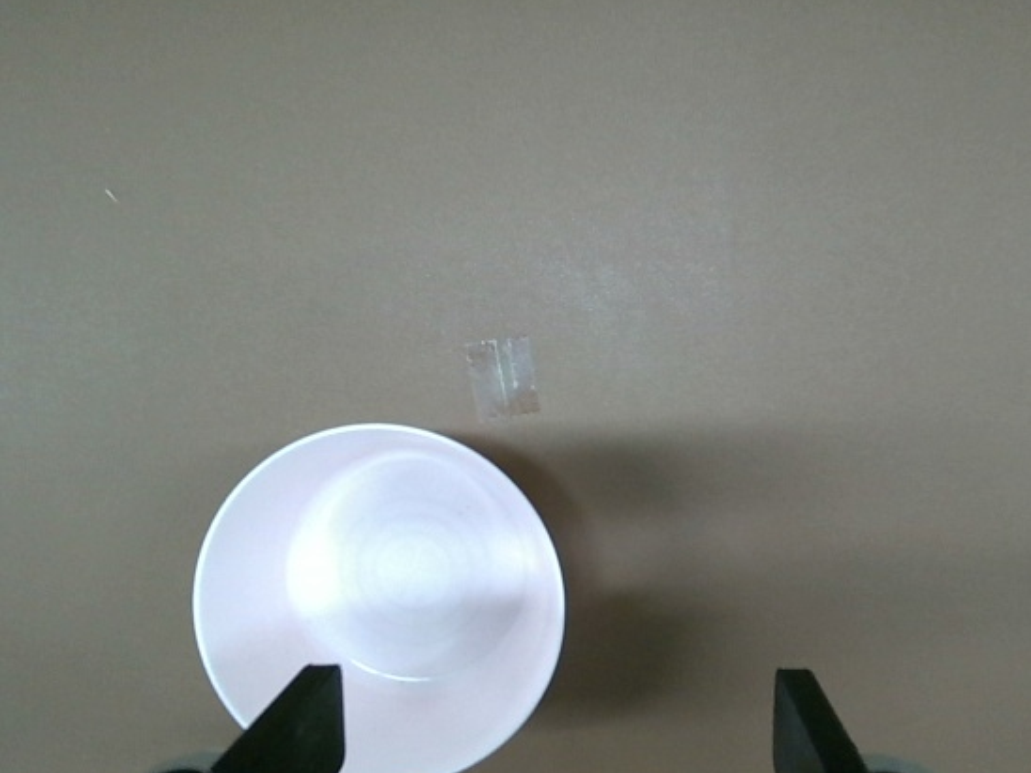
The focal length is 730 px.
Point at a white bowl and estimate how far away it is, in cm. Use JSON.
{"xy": [373, 550], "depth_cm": 27.5}
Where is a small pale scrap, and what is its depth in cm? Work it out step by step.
Pixel: (499, 362)
Endpoints: (496, 338), (509, 416)
Apparent span = sqrt((509 - 496)^2 + (416 - 338)^2) = 79 px
True span ≈ 3.0 cm
Depth = focal length * true span / apparent span = 730 * 3.0 / 79 = 27.7 cm
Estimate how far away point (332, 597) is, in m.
0.28
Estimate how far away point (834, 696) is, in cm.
28.0
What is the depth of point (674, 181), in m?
0.27
